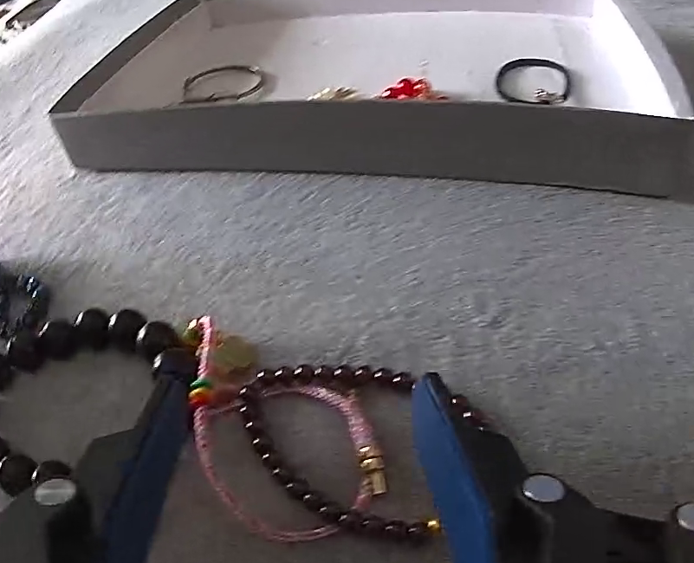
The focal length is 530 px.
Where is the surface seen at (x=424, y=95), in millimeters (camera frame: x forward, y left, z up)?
(237, -37, 86)

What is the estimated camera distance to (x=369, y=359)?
15.9cm

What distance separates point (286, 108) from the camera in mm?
198

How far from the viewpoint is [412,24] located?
12.52 inches

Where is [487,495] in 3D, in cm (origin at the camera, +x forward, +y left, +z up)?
(7.7, -2.2, -3.3)

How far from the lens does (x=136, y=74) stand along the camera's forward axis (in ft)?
0.97

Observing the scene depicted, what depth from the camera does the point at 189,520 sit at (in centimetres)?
12.7

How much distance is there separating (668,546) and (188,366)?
13.5cm

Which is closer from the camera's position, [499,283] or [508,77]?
[499,283]

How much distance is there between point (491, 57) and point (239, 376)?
0.23 m

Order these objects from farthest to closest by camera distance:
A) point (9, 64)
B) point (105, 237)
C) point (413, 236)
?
point (9, 64)
point (105, 237)
point (413, 236)

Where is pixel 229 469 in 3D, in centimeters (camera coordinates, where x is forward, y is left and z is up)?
(13.7, 3.1, -5.2)

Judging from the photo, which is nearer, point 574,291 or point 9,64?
point 574,291

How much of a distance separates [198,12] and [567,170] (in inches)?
11.70

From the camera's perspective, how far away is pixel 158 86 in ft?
1.00

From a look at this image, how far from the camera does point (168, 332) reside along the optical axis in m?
0.16

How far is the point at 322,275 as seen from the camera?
184mm

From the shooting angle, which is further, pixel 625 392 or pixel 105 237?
pixel 105 237

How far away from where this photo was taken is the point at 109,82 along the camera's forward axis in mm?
273

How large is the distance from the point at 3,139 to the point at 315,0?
0.24 m

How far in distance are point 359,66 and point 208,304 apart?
0.585ft

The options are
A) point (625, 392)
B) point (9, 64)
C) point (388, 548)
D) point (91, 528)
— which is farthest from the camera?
point (9, 64)

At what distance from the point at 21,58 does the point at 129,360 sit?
391 millimetres
